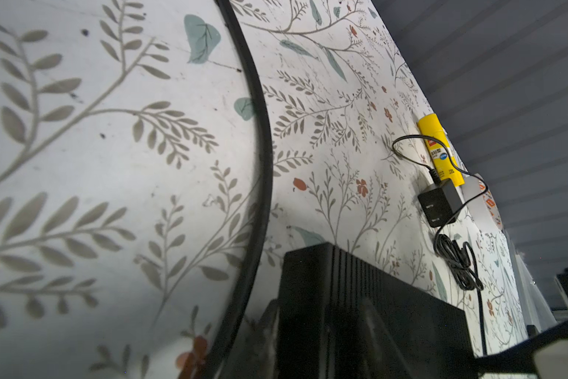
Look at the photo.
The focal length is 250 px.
- If a lamp at the camera lit two equally pale objects, which would get less light, the switch @ (406, 307) or the black power adapter @ (439, 204)?
= the black power adapter
- Would rotating the camera to the left push the yellow glue stick @ (439, 154) further from the centre of view?
= yes
- Stitching this image onto the right end of a panorama, would the black power adapter @ (439, 204) sit nearer the stitch line than the far edge?
= no
- A laser rangefinder at the camera fires one pulse that strikes both the switch @ (406, 307) and the yellow glue stick @ (439, 154). Does the reflection off the switch @ (406, 307) come back earlier?
= yes
